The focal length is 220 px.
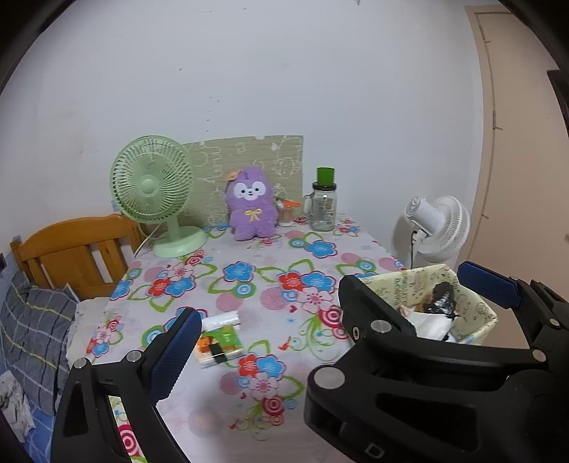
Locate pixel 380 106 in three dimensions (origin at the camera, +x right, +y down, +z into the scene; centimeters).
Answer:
(34.7, -52.6, 63.2)

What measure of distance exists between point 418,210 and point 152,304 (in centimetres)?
85.4

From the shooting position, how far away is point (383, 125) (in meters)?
0.67

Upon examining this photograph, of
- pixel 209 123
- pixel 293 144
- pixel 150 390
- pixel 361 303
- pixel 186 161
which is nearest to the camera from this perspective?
pixel 150 390

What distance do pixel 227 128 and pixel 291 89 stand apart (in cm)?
24.0

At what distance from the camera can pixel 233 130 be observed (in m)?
0.59

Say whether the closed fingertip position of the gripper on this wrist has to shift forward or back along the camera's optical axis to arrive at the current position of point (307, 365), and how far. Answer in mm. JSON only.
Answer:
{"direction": "forward", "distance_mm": 152}

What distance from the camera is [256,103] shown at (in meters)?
0.56

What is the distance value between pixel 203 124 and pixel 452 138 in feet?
3.56

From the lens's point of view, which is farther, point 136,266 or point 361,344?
point 136,266

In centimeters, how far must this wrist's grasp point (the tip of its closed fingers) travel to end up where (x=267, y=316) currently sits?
25.3

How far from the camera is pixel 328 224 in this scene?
2.135ft

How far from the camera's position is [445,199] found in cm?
72.2

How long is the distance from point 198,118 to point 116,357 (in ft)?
2.14

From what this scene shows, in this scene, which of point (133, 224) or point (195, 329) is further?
point (133, 224)

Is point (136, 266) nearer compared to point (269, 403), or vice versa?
point (269, 403)

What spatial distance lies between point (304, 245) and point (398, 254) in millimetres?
641

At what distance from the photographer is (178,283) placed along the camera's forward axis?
0.45 meters

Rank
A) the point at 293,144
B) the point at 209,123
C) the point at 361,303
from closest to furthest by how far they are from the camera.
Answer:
the point at 361,303, the point at 209,123, the point at 293,144

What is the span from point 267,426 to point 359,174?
2.603 feet

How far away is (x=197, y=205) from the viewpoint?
2.222 ft

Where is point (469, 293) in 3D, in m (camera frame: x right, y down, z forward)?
(0.291, 0.071, 0.254)

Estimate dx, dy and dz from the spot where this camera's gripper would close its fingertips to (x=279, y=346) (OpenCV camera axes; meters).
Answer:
(-0.011, 0.114, 0.183)

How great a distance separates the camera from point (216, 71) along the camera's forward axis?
0.48m

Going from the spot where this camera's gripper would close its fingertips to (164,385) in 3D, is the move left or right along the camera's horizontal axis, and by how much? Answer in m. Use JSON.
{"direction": "left", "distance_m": 0.050}

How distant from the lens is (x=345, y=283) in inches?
4.15

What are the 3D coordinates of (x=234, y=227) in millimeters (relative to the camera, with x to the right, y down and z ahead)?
(-150, -61, 609)
